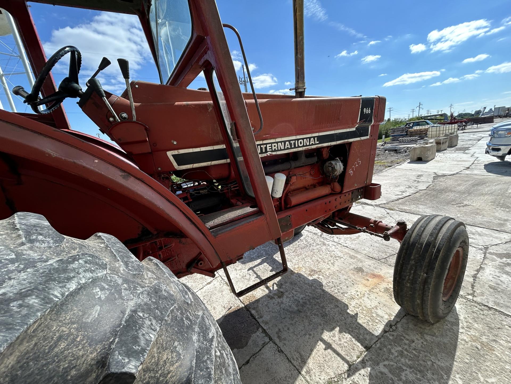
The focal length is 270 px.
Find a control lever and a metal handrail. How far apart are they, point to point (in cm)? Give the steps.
Control lever: at (127, 79), depth ≈ 115.8 cm
Metal handrail: at (247, 74), depth ≈ 140.1 cm
Offset across the image ≈ 52.9 cm
Depth offset = 140.1 - 115.8 = 24.3 cm
Straight-line distance = √(offset across the image² + depth offset²) = √(52.9² + 24.3²) = 58.2 cm
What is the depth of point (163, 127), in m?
1.399
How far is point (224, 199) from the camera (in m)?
1.879
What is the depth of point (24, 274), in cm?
69.6
